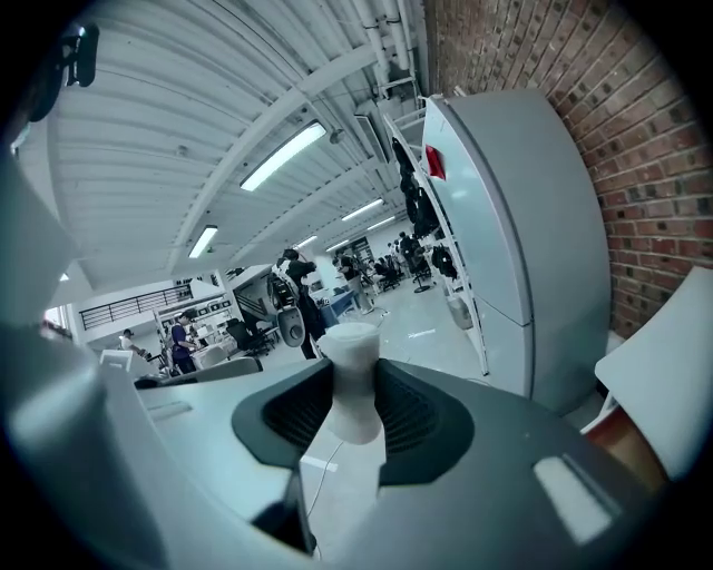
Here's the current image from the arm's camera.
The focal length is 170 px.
Input: Is point (399, 259) more distant from the camera than 300 cm?
Output: Yes
Input: Quick one: point (275, 232) nearer the lens than point (306, 193)?
Output: No
Input: What is the distance between the camera and point (217, 160)? Reply in plain English.
Output: Approximately 143 cm.
Input: Camera-to-point (407, 236) range? Reply in plain English.
Output: That's 465 cm.
